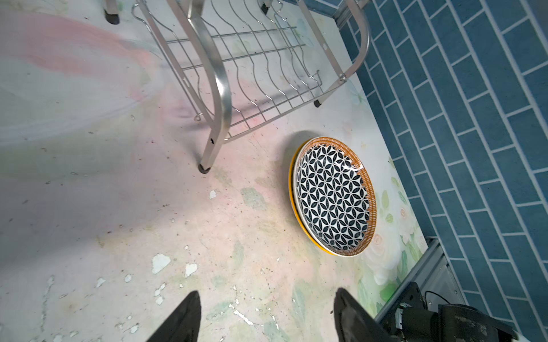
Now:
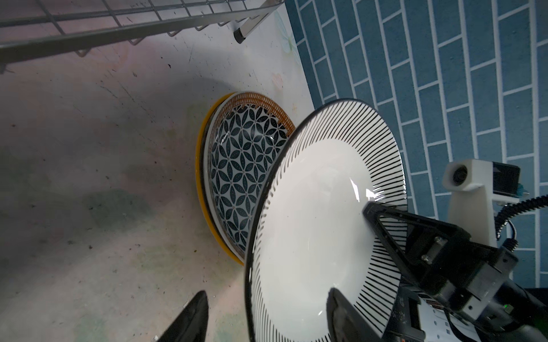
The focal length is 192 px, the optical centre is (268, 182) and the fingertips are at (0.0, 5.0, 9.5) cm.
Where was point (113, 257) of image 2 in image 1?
[248, 219]
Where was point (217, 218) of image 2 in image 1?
[300, 211]
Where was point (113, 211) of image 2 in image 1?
[250, 197]
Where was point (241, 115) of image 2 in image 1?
[316, 151]
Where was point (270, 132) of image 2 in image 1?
[338, 162]
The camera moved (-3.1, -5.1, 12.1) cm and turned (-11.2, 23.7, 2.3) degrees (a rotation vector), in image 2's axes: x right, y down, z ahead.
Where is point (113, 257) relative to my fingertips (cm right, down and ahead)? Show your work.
Match in image 1: (248, 219)
Lens distortion: small
With the camera's turn undone = (248, 219) rotated by (11.2, -23.7, -2.3) degrees = (161, 186)
Parallax in y = 186 − 257 = -71 px
Pixels from centre = 186 − 182 = 4 px
Depth = (focal length × move down − pixels from centre × move ahead) / parallax = (192 × (-5.1) − 4 × 12.1) / (-71) = (-979.2 − 48.4) / (-71) = -1027.6 / (-71) = 14.5 cm
Right of the camera ≈ -11.7 cm
Down from the camera ≈ 5.2 cm
Offset = (right, down, depth) − fingertips = (-11.7, 5.2, 14.5) − (0.0, 5.0, 9.5) = (-11.7, 0.2, 5.0) cm
Between the fingers? no
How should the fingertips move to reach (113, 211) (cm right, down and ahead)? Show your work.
Match in image 1: (250, 197)
Lens distortion: small
With the camera's turn undone = (250, 197) rotated by (11.2, -23.7, -2.3) degrees = (161, 161)
Parallax in y = 161 − 211 = -50 px
Pixels from centre = 161 − 182 = -21 px
Depth = (focal length × move down − pixels from centre × move ahead) / parallax = (192 × (-5.1) − (-21) × 12.1) / (-50) = (-979.2 − (-254.1)) / (-50) = -725.1 / (-50) = 14.5 cm
Right of the camera ≈ -11.7 cm
Down from the camera ≈ 2.0 cm
Offset = (right, down, depth) − fingertips = (-11.7, 2.0, 14.5) − (0.0, 5.0, 9.5) = (-11.7, -3.0, 5.0) cm
Between the fingers? no
